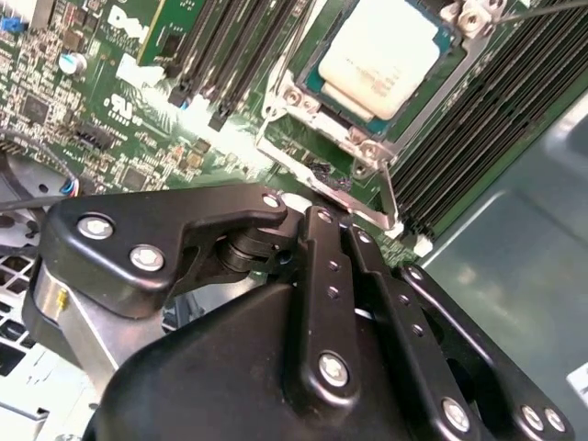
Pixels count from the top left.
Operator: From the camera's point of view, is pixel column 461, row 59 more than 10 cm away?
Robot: Yep
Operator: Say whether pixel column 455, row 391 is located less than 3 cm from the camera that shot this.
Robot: Nope
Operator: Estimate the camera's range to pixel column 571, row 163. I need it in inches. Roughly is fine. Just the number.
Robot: 6
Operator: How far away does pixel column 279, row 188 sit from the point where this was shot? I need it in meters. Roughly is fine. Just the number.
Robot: 0.20
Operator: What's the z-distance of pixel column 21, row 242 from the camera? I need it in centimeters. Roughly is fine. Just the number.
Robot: 23
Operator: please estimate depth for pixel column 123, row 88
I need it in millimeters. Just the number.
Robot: 180
